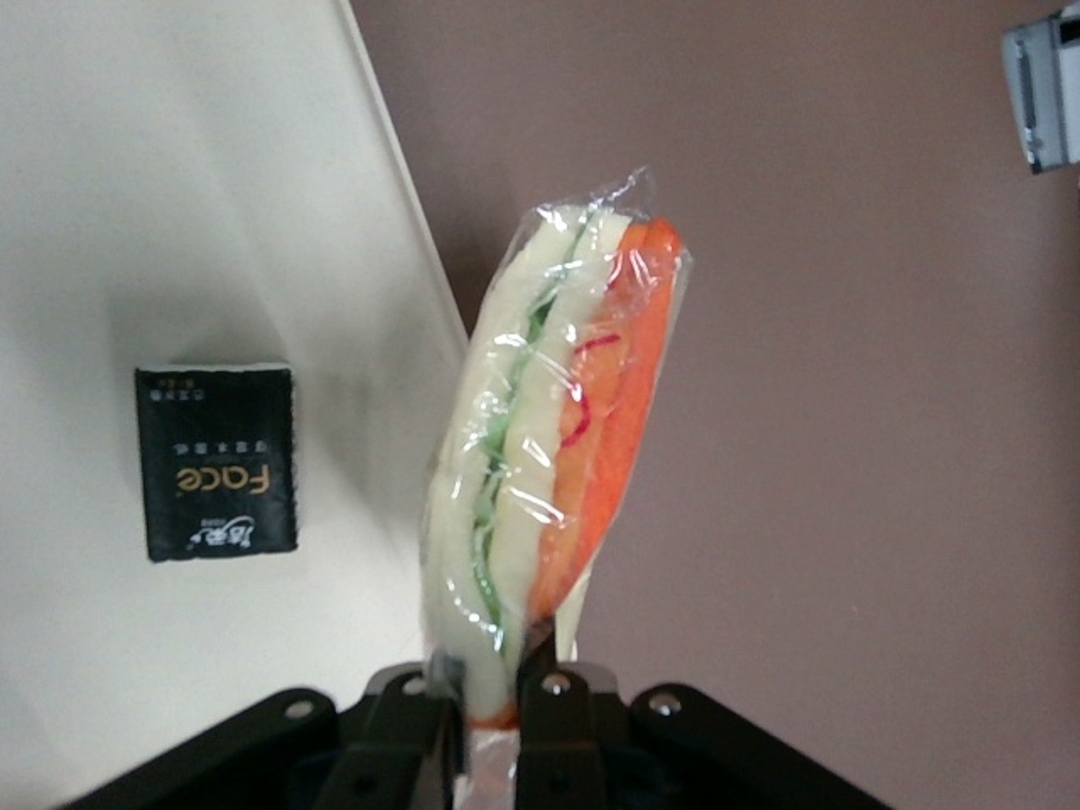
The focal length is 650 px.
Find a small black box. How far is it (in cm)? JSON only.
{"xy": [216, 459], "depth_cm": 24.5}
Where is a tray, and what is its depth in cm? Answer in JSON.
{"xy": [171, 205], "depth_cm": 25.4}
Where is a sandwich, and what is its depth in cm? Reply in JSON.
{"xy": [550, 439], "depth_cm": 15.4}
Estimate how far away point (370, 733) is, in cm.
9.4
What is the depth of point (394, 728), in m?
0.10
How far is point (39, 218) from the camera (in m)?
0.24
